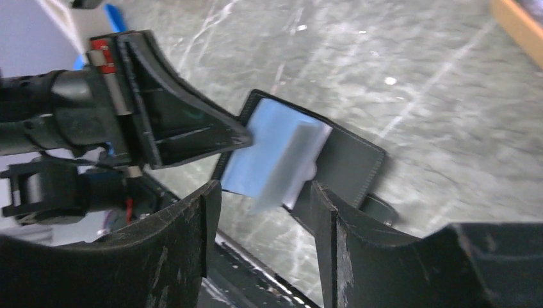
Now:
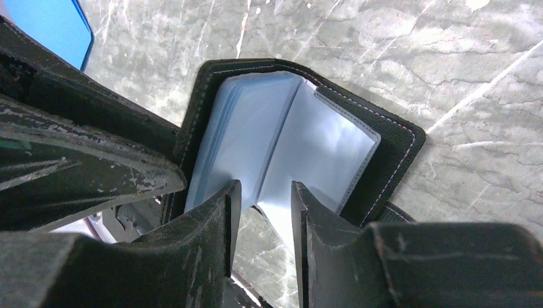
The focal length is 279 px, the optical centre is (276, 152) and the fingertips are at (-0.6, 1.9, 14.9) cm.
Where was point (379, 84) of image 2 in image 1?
[351, 119]
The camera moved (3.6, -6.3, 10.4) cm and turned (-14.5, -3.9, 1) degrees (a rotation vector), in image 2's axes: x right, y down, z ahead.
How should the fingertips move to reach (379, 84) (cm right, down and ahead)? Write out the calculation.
Same point in image 1: (351, 119)
Lens distortion: small
Corrected for the turn = (351, 119) rotated by (14.5, 3.9, -1) degrees = (376, 40)
Shift in y = 40 - 84 = -44 px
Pixels from centre = 40 - 152 = -112 px
Depth = (focal length × move down - pixels from centre × move ahead) / shift = (279 × (-6.3) - (-112) × 10.4) / (-44) = (-1757.7 - (-1164.8)) / (-44) = -592.9 / (-44) = 13.5 cm
Right of the camera = (x - centre x) × depth / focal length = (379 - 276) × 13.5 / 279 = 5.0 cm
Down from the camera = (y - centre y) × depth / focal length = (84 - 152) × 13.5 / 279 = -3.3 cm
From the fingertips = (right, down, depth) - fingertips = (5.0, -3.3, 13.5) - (-0.6, 1.9, 14.9) = (5.6, -5.2, -1.4) cm
Between the fingers? no
